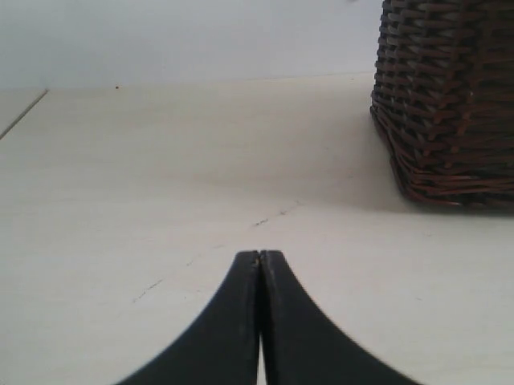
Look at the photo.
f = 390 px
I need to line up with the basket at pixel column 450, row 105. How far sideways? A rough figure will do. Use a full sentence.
The side offset from the fingertips to the basket at pixel column 450, row 105 works out to 6 inches to the right.
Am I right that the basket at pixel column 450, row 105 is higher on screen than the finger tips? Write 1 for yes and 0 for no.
1.
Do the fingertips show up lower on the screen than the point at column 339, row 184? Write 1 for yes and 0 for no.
1.
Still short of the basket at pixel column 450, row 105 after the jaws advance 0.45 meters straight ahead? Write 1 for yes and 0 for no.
0
